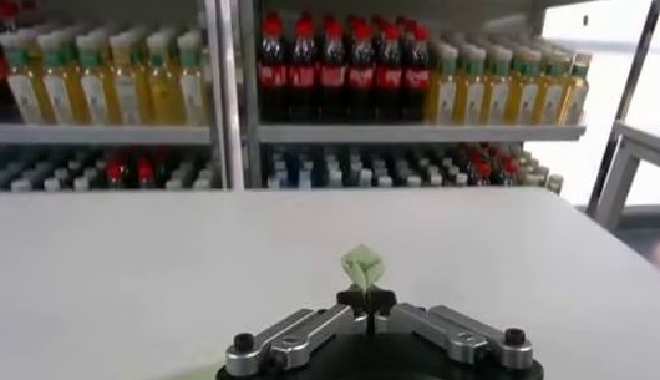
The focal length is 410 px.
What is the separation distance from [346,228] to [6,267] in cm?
30.9

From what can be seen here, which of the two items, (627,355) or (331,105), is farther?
(331,105)

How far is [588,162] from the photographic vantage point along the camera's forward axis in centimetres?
177.7

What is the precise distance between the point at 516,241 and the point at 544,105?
0.792m

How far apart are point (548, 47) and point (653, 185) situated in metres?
1.484

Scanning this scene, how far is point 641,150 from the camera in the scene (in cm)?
87.6

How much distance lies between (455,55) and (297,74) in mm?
390

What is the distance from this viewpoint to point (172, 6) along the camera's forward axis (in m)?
1.235

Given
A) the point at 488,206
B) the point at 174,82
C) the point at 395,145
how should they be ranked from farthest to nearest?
the point at 395,145
the point at 174,82
the point at 488,206

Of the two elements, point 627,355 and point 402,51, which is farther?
point 402,51

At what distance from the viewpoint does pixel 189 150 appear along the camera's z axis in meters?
1.264

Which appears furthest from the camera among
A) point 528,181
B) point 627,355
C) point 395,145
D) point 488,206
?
point 395,145

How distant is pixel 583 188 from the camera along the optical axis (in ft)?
6.006

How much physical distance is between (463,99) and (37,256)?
0.949 metres

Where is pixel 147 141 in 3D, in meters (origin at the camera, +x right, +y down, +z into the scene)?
(-0.432, -0.114, 1.013)

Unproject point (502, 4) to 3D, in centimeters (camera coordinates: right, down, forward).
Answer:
(55.0, -59.0, 130.1)

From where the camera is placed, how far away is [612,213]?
3.240ft

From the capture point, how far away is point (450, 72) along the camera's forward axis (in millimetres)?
1028

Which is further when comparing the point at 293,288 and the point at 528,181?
the point at 528,181

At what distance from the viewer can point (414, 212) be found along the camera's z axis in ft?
1.590

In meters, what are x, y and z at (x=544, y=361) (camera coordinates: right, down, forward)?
(0.155, 0.124, 0.282)

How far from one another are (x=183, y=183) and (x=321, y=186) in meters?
0.362

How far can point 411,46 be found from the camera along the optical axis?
3.299ft
